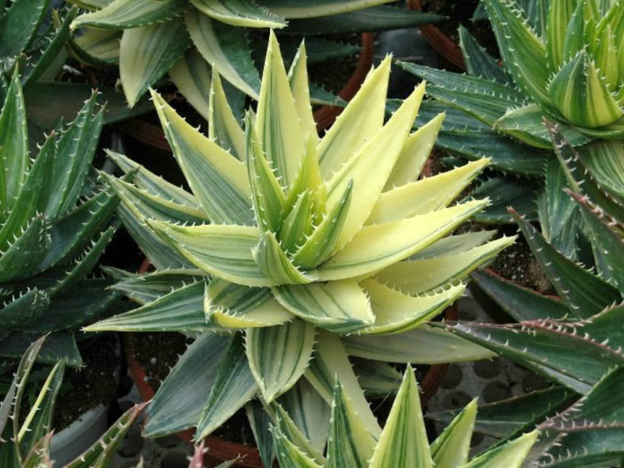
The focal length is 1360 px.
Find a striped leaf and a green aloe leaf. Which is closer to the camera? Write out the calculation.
Striped leaf: pixel (394, 241), depth ≈ 80.7 cm
Green aloe leaf: pixel (362, 20), depth ≈ 104.3 cm
Comparison: 80.7 < 104.3
Closer: striped leaf
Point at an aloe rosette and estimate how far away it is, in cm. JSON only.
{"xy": [295, 249], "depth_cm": 81.5}
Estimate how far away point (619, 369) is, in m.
0.75
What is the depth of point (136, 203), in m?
0.85
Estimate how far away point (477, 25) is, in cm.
114.9
